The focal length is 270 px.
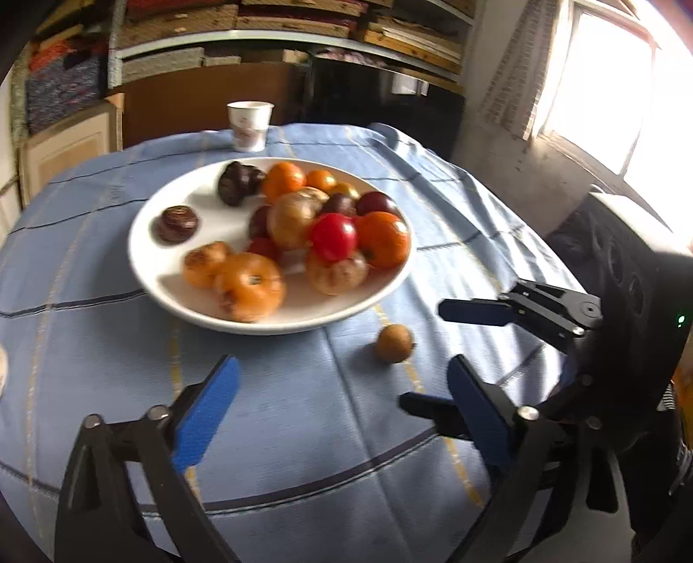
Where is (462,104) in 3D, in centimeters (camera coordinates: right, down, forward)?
(71.9, -109.2, 120.9)

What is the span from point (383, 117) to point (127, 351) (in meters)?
1.41

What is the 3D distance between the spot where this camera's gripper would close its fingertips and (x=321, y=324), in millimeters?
26

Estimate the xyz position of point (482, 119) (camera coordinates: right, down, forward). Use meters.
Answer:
(0.841, -1.003, 1.212)

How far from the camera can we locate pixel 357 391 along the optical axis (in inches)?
6.46

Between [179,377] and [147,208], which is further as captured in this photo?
[147,208]

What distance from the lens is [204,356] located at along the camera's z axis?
157 millimetres

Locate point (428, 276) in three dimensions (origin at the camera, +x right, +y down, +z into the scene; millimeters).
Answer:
(86, -9, 257)

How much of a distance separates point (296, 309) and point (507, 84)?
5.442ft

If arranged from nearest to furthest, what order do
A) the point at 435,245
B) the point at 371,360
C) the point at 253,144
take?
the point at 371,360
the point at 435,245
the point at 253,144

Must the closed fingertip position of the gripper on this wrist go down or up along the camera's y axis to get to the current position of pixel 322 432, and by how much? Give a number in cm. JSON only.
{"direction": "down", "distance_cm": 5.3}

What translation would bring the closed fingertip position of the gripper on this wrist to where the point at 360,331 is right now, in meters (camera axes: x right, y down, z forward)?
(0.014, -0.001, 0.067)

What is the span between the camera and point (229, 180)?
0.808 ft

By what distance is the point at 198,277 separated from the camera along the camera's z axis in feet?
0.52

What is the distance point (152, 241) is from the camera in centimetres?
18.6

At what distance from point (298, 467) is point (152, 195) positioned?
1.142 ft

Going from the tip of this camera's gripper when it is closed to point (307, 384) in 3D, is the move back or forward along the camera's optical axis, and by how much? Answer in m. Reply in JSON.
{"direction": "forward", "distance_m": 0.030}

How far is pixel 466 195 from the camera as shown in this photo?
0.42 meters

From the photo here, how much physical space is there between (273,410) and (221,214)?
0.672 ft

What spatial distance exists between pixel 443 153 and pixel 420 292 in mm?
1555

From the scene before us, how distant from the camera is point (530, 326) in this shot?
0.14 m

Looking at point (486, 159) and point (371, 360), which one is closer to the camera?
point (371, 360)

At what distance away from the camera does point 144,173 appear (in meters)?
0.31

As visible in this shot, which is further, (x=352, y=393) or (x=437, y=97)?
(x=437, y=97)

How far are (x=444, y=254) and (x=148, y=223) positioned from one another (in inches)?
12.14

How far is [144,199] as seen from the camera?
0.26 meters

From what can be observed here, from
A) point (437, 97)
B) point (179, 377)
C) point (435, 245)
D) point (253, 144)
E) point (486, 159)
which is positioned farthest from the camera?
point (486, 159)
